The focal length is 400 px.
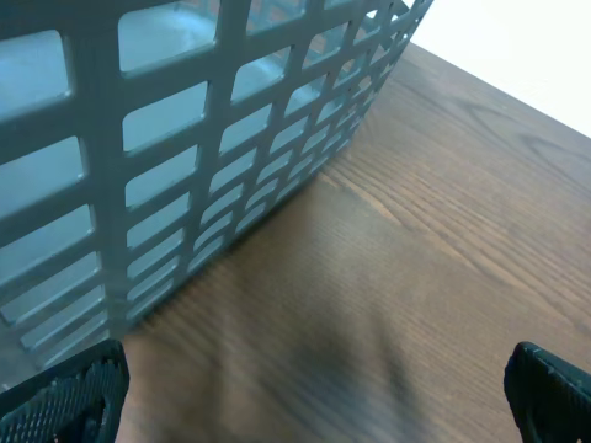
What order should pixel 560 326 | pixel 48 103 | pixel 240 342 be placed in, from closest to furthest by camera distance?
1. pixel 48 103
2. pixel 240 342
3. pixel 560 326

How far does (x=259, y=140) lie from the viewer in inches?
6.21

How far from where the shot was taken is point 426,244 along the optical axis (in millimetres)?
320

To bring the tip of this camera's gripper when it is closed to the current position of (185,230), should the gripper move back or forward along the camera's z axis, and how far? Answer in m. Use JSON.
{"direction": "forward", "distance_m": 0.069}

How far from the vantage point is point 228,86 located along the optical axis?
4.42 inches

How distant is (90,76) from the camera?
7.5 centimetres

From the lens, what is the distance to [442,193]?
1.194ft

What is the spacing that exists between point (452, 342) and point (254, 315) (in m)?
0.14

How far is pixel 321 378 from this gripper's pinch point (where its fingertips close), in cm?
15.0

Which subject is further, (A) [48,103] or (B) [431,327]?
(B) [431,327]

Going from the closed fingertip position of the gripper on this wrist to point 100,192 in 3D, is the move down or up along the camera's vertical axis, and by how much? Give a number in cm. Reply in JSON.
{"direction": "up", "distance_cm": 4.1}

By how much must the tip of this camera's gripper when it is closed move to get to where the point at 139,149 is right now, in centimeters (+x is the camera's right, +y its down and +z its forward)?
(-4.2, -5.2, 0.6)

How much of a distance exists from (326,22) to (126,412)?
0.649 ft

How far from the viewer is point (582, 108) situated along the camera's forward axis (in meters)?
0.51

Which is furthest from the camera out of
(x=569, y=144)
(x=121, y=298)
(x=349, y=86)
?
(x=569, y=144)

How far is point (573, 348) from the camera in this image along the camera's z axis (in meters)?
0.29

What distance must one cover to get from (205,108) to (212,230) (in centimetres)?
9.2

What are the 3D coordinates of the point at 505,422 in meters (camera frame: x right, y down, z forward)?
(0.132, 0.127, 0.243)

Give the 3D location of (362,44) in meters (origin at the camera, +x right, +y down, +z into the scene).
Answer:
(0.030, -0.078, 0.175)

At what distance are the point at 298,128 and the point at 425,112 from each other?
299mm

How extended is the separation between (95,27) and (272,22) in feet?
0.19

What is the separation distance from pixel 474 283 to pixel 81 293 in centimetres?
27.5

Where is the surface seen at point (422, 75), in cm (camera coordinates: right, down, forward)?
(16.3, -18.6, 50.2)

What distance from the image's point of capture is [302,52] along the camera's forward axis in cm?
13.3

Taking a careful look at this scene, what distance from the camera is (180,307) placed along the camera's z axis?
239 mm

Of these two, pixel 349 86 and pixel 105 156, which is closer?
pixel 105 156

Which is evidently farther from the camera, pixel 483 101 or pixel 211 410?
pixel 483 101
